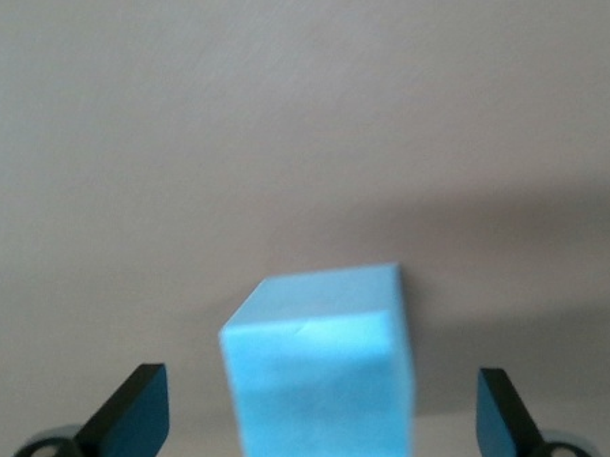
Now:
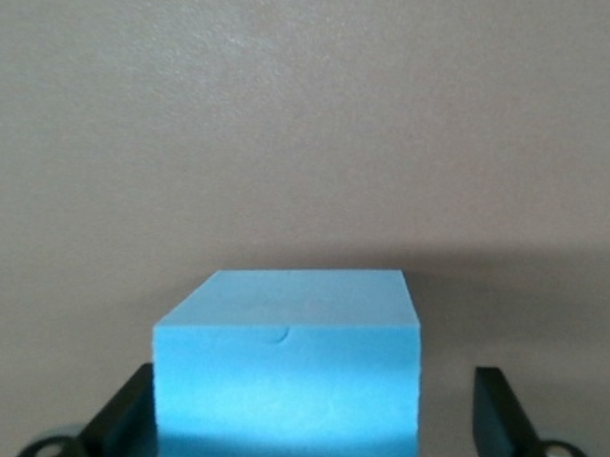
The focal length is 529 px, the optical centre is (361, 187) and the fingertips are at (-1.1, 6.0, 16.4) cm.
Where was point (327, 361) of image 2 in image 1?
[330, 346]
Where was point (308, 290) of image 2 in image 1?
[321, 290]
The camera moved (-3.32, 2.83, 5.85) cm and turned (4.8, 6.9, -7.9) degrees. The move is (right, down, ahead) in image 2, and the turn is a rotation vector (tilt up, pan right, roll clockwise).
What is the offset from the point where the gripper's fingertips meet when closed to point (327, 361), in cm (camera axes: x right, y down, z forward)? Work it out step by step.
Match in image 1: (330, 346)
Lens distortion: small
With the camera's turn undone = (330, 346) rotated by (-4.8, -6.9, 7.9) degrees = (238, 388)
Disparity in x = 238 - 327 = -89 px
Pixels from centre = 238 - 361 = -123 px
Depth = (focal length * move right - pixels from centre * move ahead) / disparity = (529 * (-3.32) - (-123) * 5.85) / (-89) = (-1756.28 - (-719.55)) / (-89) = -1036.73 / (-89) = 11.6 cm
Right of the camera = (x - centre x) * depth / focal length = (327 - 361) * 11.6 / 529 = -0.7 cm
Down from the camera = (y - centre y) * depth / focal length = (361 - 187) * 11.6 / 529 = 3.8 cm
Offset = (right, down, depth) - fingertips = (-0.7, 3.8, 11.6) - (-1.1, 6.0, 16.4) = (0.4, -2.2, -4.8) cm
Would closing now pinch that exact spot? no
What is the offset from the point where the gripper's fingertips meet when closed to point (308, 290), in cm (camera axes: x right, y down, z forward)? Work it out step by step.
Match in image 1: (321, 290)
Lens distortion: small
With the camera's turn undone = (321, 290) rotated by (-4.8, -6.9, 7.9) degrees = (237, 328)
Disparity in x = 237 - 308 = -71 px
Pixels from centre = 237 - 361 = -124 px
Depth = (focal length * move right - pixels from centre * move ahead) / disparity = (529 * (-3.32) - (-124) * 5.85) / (-71) = (-1756.28 - (-725.4)) / (-71) = -1030.88 / (-71) = 14.5 cm
Right of the camera = (x - centre x) * depth / focal length = (308 - 361) * 14.5 / 529 = -1.5 cm
Down from the camera = (y - centre y) * depth / focal length = (290 - 187) * 14.5 / 529 = 2.8 cm
Offset = (right, down, depth) - fingertips = (-1.5, 2.8, 14.5) - (-1.1, 6.0, 16.4) = (-0.4, -3.2, -1.9) cm
Would closing now pinch that exact spot? no
